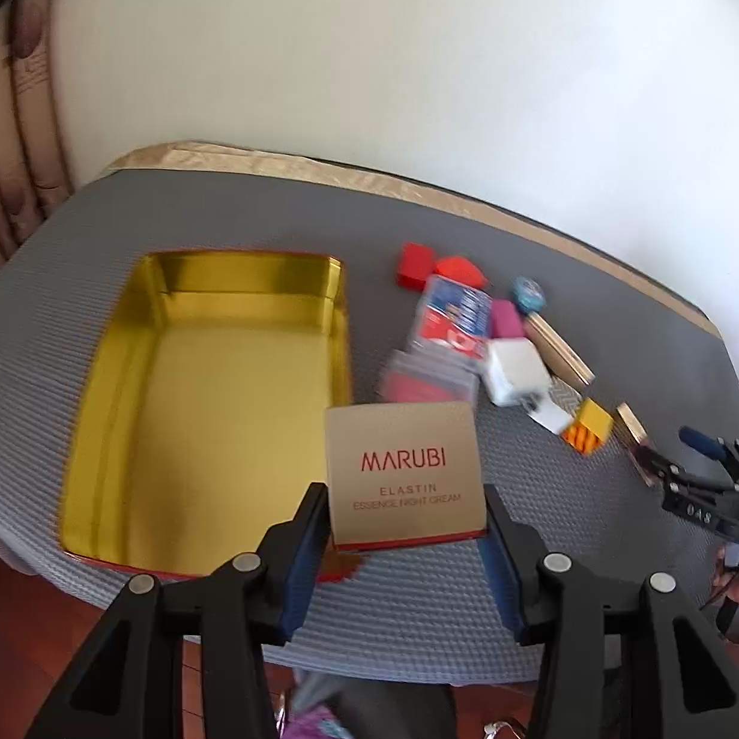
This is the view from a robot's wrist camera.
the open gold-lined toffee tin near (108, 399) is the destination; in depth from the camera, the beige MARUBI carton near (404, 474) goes farther
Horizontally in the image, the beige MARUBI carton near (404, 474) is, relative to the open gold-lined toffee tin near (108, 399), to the right.
